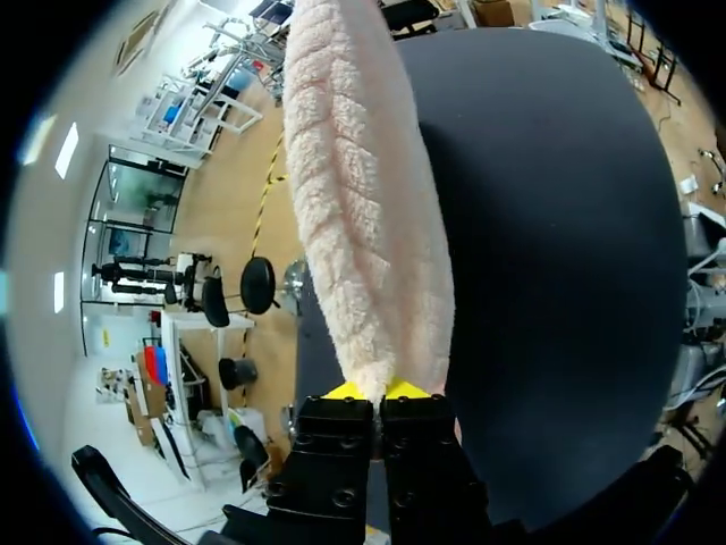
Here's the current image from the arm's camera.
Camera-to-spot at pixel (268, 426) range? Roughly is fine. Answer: 1567 millimetres
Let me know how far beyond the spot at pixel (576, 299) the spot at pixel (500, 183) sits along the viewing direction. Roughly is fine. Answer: 56 millimetres
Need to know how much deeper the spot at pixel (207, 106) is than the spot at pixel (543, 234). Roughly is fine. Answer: 1274 millimetres
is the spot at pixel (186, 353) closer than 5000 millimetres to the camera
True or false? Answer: true
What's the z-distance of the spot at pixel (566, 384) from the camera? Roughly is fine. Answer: 214 millimetres
